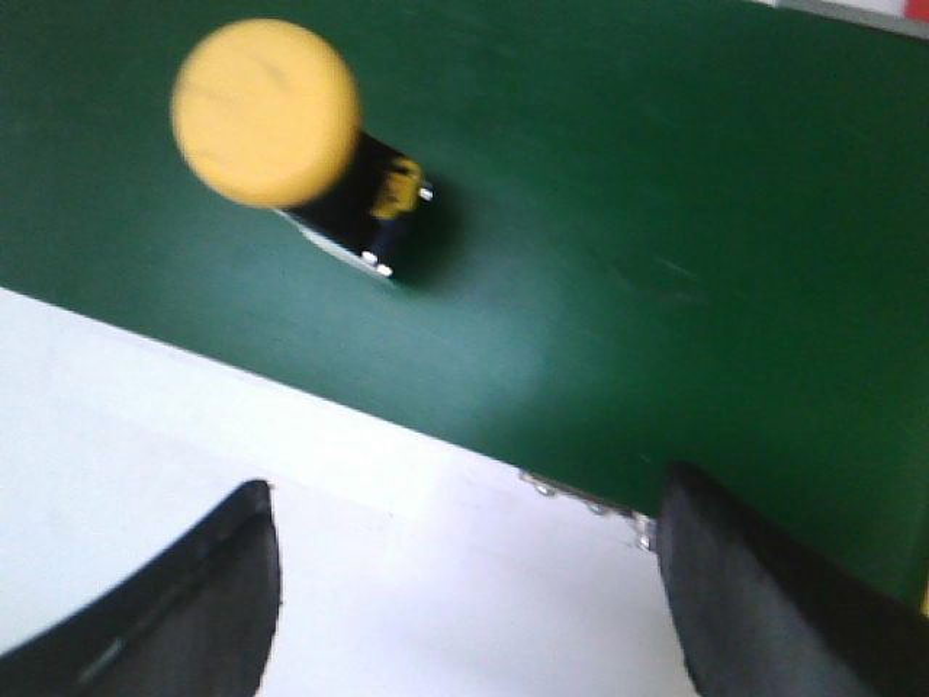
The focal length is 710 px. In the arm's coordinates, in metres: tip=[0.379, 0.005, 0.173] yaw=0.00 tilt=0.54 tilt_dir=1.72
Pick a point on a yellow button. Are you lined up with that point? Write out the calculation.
Yellow button: at (266, 112)
Going straight down, the gripper lands at: (513, 488)
Error right in the image ≈ -0.035 m
Error up in the image ≈ 0.071 m
Image right, in the arm's axes = (cos(yaw), sin(yaw)) = (cos(0.00), sin(0.00)) = (1.000, 0.000)
Image up, in the arm's axes = (-sin(yaw), cos(yaw)) = (0.000, 1.000)
Move = error right × image right + error up × image up = -0.035 × (1.000, 0.000) + 0.071 × (0.000, 1.000) = (-0.035, 0.071) m
Target = tip + move = (0.379, 0.005) + (-0.035, 0.071) = (0.344, 0.076) m
Length of the move = √((-0.035)² + 0.071²) = 0.079 m
Lined up (within 0.02 m)? 0.079 ≥ 0.02, so no
